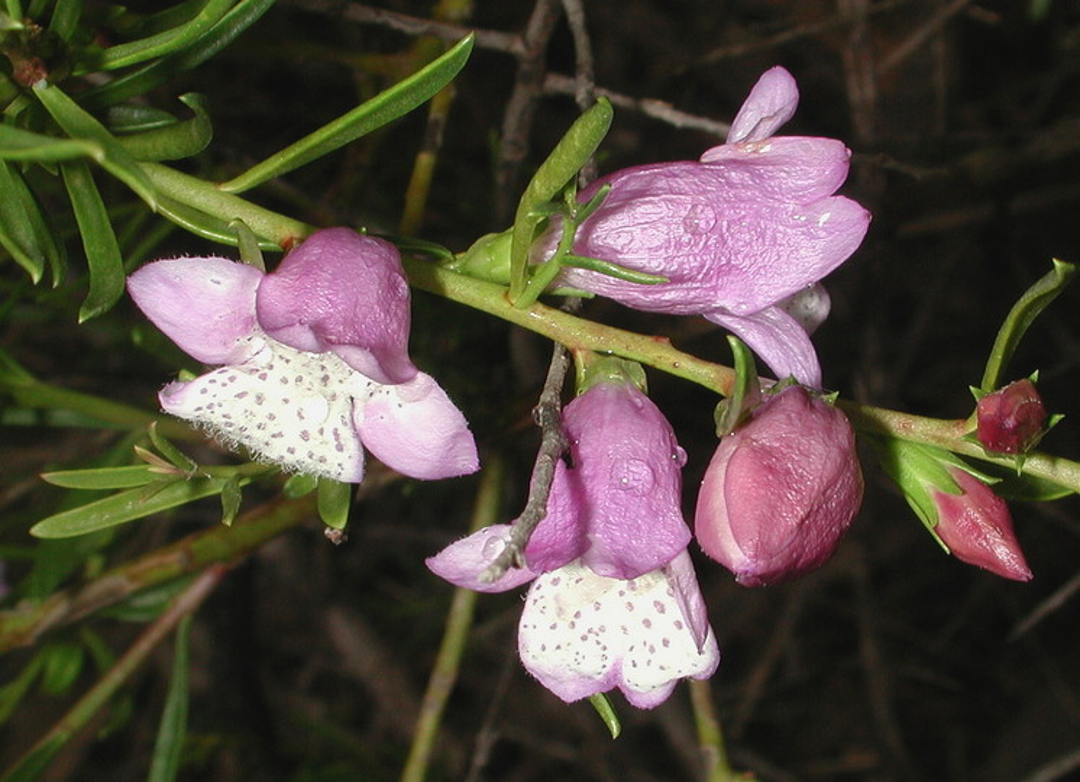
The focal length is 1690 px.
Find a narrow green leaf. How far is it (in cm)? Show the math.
Location: (359, 119)
Edges: (226, 191), (472, 44)
Apparent size = √((472 - 226)² + (191 - 44)²) = 287 px
Real size ≈ 1.8 cm
Distance from the camera = focal length · real size / apparent size = 1690 · 1.8 / 287 = 10.6 cm
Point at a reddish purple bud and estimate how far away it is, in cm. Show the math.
Location: (781, 490)
Edges: (736, 578), (825, 403)
Apparent size = √((825 - 736)² + (578 - 403)²) = 196 px
Real size ≈ 1.2 cm
Distance from the camera = focal length · real size / apparent size = 1690 · 1.2 / 196 = 10.3 cm
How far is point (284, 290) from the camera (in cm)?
10.1
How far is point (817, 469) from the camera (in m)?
0.10
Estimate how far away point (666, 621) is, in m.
0.11
